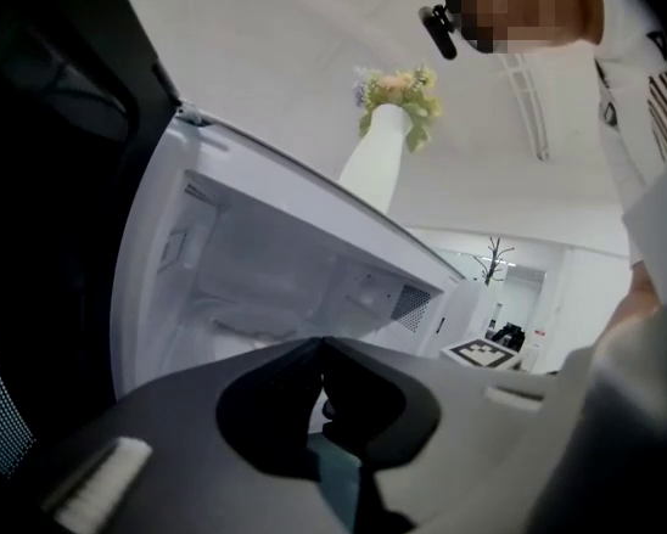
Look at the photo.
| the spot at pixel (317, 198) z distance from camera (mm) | 107 |
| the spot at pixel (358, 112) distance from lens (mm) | 2511 |
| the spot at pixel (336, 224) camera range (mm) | 119 |
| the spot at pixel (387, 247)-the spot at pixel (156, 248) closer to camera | spot at pixel (156, 248) |
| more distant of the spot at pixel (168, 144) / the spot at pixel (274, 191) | spot at pixel (274, 191) |
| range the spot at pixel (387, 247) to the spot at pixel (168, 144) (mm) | 155 |
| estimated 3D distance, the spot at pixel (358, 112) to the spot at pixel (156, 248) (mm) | 3603 |
